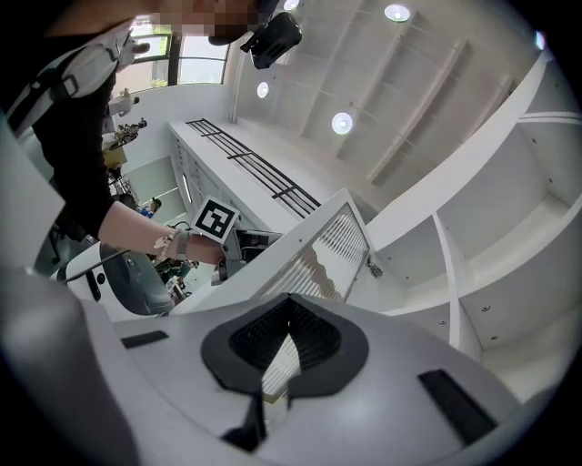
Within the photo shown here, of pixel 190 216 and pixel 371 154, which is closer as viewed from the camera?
pixel 371 154

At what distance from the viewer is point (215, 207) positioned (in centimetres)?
21.7

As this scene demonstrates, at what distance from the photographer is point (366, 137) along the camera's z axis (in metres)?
3.131

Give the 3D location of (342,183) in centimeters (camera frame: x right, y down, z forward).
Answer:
(131.6, -116.8, 343.9)

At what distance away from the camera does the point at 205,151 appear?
2.354 m

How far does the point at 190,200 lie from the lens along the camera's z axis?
4098 millimetres

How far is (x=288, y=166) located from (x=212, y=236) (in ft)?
11.778

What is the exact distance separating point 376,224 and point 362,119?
125.98 inches

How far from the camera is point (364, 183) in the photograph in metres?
3.665

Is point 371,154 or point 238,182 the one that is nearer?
point 238,182

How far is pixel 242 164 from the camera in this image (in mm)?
2763

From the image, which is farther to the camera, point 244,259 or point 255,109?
point 255,109

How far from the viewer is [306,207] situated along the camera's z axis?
8.817ft

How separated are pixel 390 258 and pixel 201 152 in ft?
11.031

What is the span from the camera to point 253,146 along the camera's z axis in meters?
3.457

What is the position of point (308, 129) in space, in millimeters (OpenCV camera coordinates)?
(490, -3005, 3695)

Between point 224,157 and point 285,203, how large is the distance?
1.541 meters

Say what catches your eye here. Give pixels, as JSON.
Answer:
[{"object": "ribbed pane", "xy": [331, 250]}]
